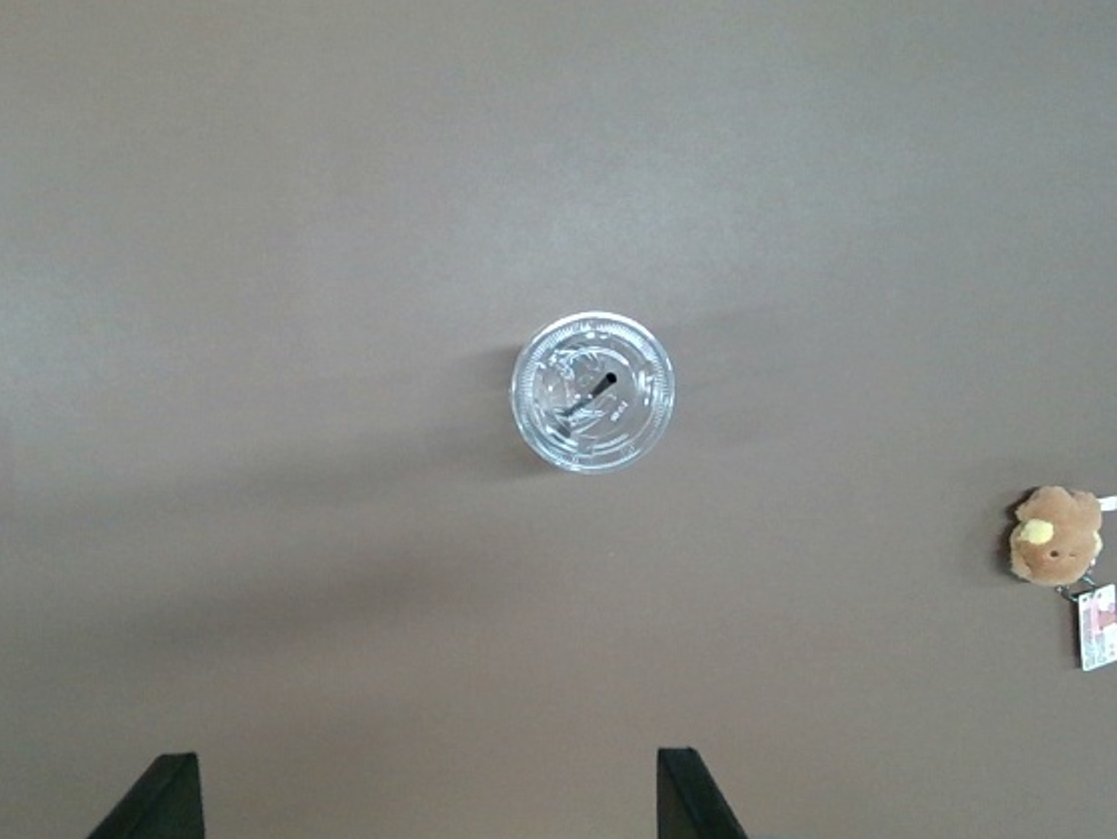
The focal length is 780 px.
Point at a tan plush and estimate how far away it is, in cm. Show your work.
Pixel: (1057, 543)
Edge pixels: (1047, 586), (1066, 491)
Apparent size = √((1066 − 1047)² + (586 − 491)²) = 97 px
Actual size ≈ 7.7 cm
Distance from the camera = focal length × actual size ÷ apparent size = 780 × 7.7 ÷ 97 = 61.9 cm
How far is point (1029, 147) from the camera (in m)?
0.567
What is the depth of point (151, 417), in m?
0.615
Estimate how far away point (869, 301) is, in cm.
59.0
